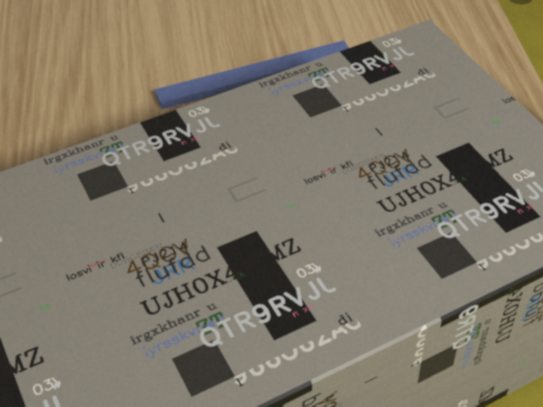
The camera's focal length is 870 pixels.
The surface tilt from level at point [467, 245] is 0 deg.
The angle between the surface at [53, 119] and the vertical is 90 deg.
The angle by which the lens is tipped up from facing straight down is 42 deg.
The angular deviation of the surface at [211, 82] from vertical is 90 deg.
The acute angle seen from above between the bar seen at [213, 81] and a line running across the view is 20 deg.
